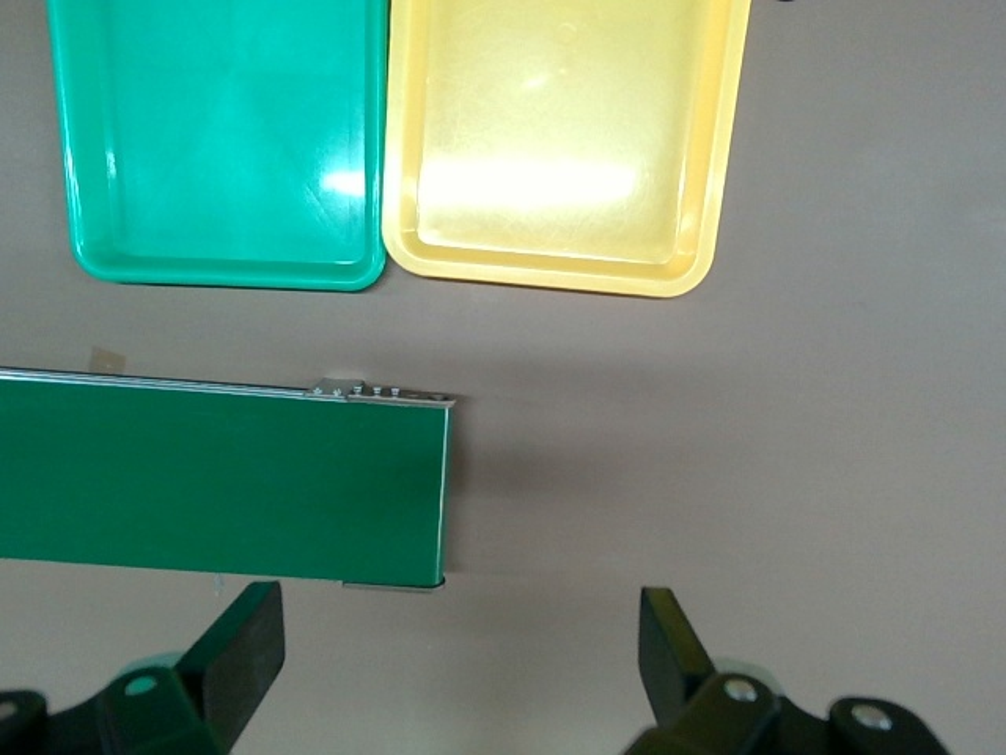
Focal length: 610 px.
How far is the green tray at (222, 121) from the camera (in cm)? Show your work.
Actual size ~ 24.8 cm
Edge pixels: (63, 145), (382, 145)
Apparent size = 382 - 63 = 319 px
Distance from the camera = focal length * actual size / apparent size = 610 * 24.8 / 319 = 47.4 cm
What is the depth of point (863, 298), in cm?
51.6
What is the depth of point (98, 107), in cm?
48.3
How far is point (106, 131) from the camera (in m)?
0.49
